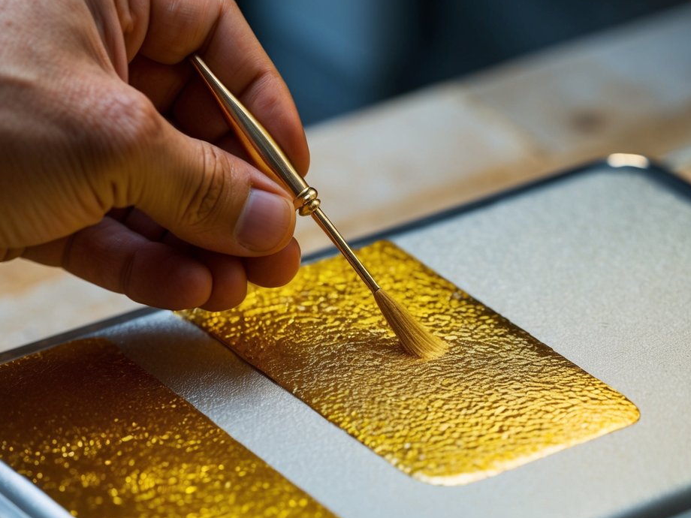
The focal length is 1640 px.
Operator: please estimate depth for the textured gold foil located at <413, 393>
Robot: 44.6cm
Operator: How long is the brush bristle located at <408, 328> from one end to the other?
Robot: 2.5cm
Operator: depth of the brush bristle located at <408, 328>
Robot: 46.3cm
